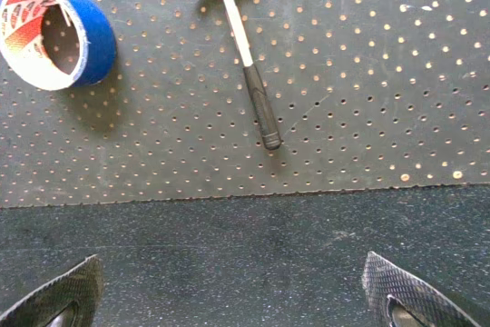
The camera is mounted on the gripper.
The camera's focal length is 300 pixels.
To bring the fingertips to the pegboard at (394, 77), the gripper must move 15 centimetres right, 2 centimetres up and 22 centimetres forward.
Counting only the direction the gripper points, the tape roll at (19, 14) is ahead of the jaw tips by 25 centimetres.
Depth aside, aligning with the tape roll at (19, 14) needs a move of 21 centimetres left and 7 centimetres up.
